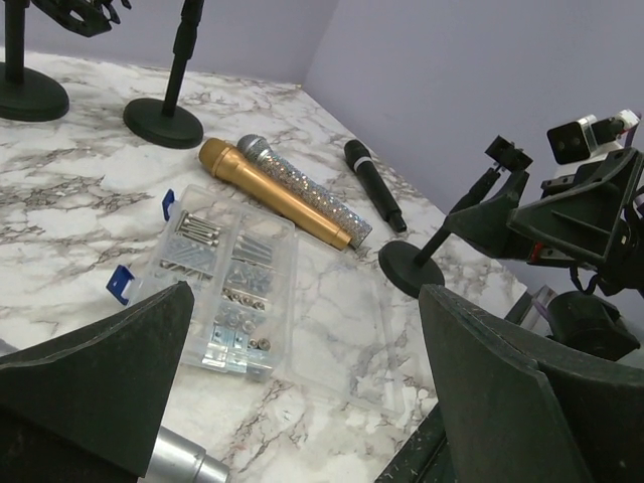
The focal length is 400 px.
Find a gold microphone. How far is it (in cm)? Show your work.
Location: (219, 156)
Edges: (204, 146), (339, 249)
Apparent span = √((339 − 204)² + (249 − 146)²) = 170 px
Real span ≈ 22.6 cm
Depth = focal length × real span / apparent span = 400 × 22.6 / 170 = 53.2 cm
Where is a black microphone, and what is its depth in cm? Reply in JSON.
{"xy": [356, 153], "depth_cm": 75.5}
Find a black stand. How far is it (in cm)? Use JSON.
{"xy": [157, 121], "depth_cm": 54.7}
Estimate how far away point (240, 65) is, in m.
0.849
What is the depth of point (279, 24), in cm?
84.0
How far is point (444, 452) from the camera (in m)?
0.389
